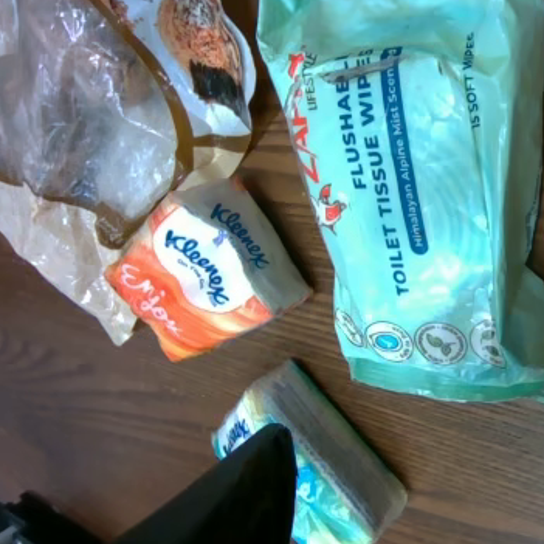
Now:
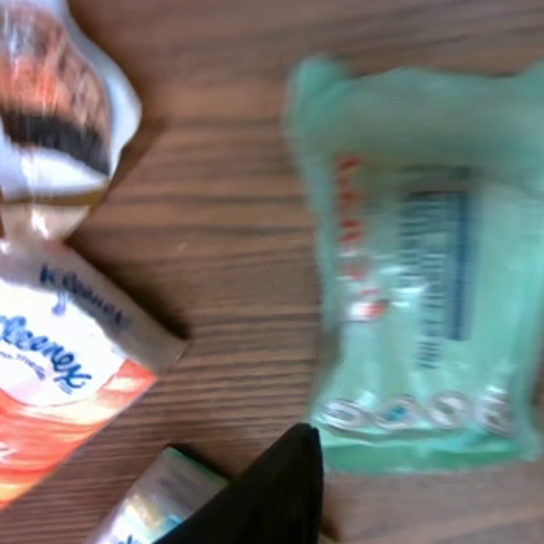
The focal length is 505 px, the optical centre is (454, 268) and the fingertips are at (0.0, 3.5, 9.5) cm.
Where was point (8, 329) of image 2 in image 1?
[186, 247]
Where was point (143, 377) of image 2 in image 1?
[262, 312]
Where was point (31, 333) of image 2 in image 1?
[199, 254]
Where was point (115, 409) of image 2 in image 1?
[243, 327]
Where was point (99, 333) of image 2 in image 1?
[240, 268]
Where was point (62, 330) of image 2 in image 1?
[217, 258]
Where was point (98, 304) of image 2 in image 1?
[247, 244]
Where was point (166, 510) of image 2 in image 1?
[267, 409]
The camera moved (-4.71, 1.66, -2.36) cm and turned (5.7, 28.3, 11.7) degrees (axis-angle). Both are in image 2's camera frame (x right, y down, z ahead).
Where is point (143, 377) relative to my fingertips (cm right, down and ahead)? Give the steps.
In image 1: (262, 312)
Lens distortion: small
Corrected for the turn = (262, 312) rotated by (-5.7, -28.3, -11.7) degrees = (-108, 483)
Shift in x = -108 - 143 = -251 px
Pixels from centre = -108 - 454 = -562 px
Depth = (focal length · move right - pixels from centre · move ahead) / shift = (505 · (-4.71) - (-562) · (-2.36)) / (-251) = (-2378.55 - 1326.32) / (-251) = -3704.87 / (-251) = 14.8 cm
Right of the camera = (x - centre x) · depth / focal length = (143 - 454) · 14.8 / 505 = -9.1 cm
Down from the camera = (y - centre y) · depth / focal length = (377 - 268) · 14.8 / 505 = 3.2 cm
From the fingertips = (right, down, depth) - fingertips = (-9.1, 3.2, 14.8) - (0.0, 3.5, 9.5) = (-9.1, -0.3, 5.3) cm
Between the fingers? no
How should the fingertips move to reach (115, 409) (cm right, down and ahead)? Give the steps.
In image 1: (243, 327)
Lens distortion: small
Corrected for the turn = (243, 327) rotated by (-5.7, -28.3, -11.7) degrees = (-144, 516)
Shift in x = -144 - 115 = -259 px
Pixels from centre = -144 - 454 = -598 px
Depth = (focal length · move right - pixels from centre · move ahead) / shift = (505 · (-4.71) - (-598) · (-2.36)) / (-259) = (-2378.55 - 1411.28) / (-259) = -3789.83 / (-259) = 14.6 cm
Right of the camera = (x - centre x) · depth / focal length = (115 - 454) · 14.6 / 505 = -9.8 cm
Down from the camera = (y - centre y) · depth / focal length = (409 - 268) · 14.6 / 505 = 4.1 cm
From the fingertips = (right, down, depth) - fingertips = (-9.8, 4.1, 14.6) - (0.0, 3.5, 9.5) = (-9.8, 0.6, 5.1) cm
Between the fingers? no
